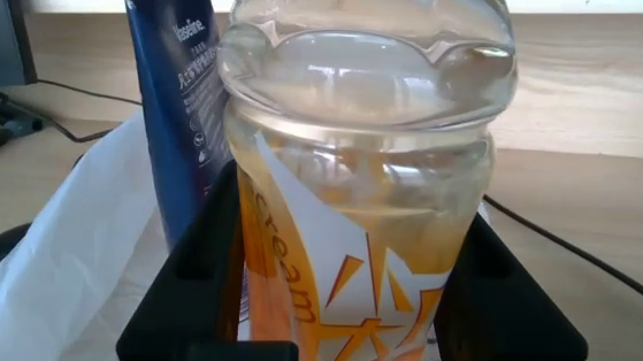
In camera coordinates, the spot at pixel 392,225 has a depth of 7.4 centimetres.
Of the spot at pixel 146,182 and the spot at pixel 313,176, the one nearer the lens is the spot at pixel 313,176.
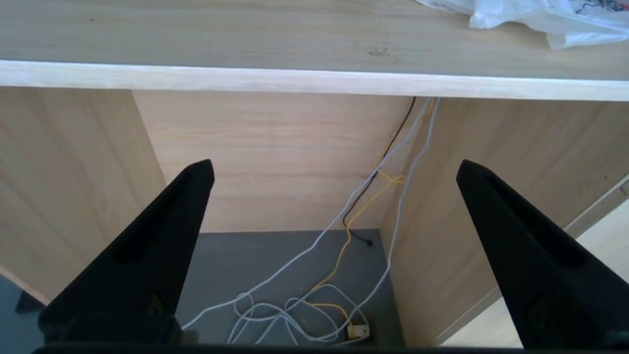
In camera coordinates, the spot at pixel 585,26 has a depth of 26.2 centimetres.
Of the spot at pixel 266,242 and the spot at pixel 490,39, the one nearer the lens is the spot at pixel 490,39.
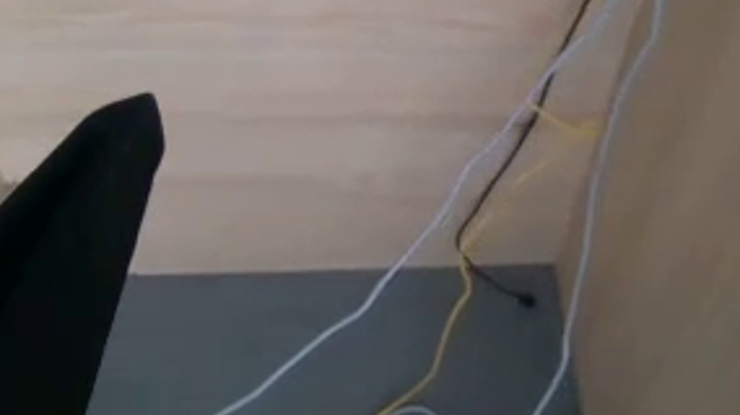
In camera coordinates, the spot at pixel 380,237 has a depth of 118.9 centimetres.
Of the spot at pixel 525,86 and the spot at pixel 458,258, the one nearer the lens is the spot at pixel 525,86.
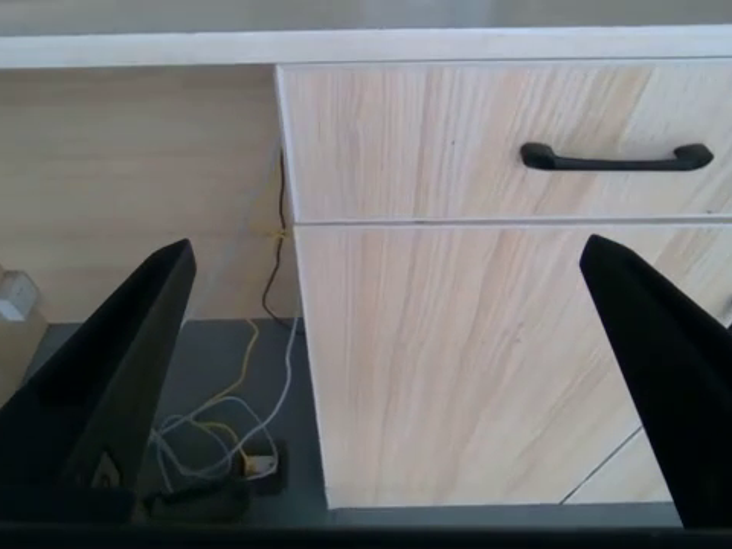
In camera coordinates, the spot at pixel 16,321 has a depth of 115.5 centimetres.
Of the spot at pixel 618,433 and the spot at pixel 723,180, the one nearer the lens is the spot at pixel 723,180.
